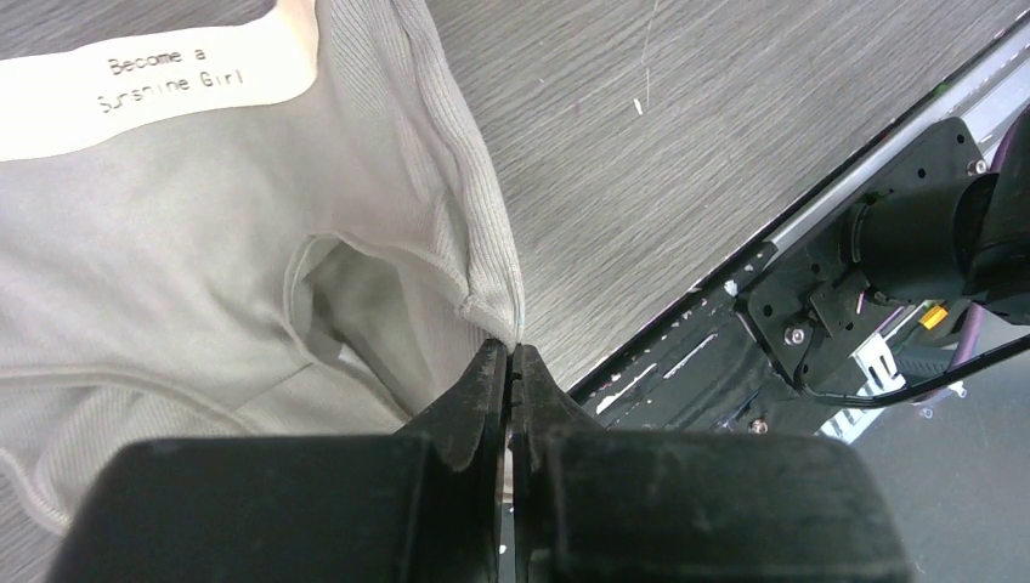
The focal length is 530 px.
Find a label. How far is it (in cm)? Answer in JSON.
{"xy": [91, 91], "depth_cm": 20.9}
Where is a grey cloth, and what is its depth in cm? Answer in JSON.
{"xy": [262, 279], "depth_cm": 22.2}
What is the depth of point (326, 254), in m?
0.228
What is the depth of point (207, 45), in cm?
22.1
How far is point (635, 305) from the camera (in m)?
0.274
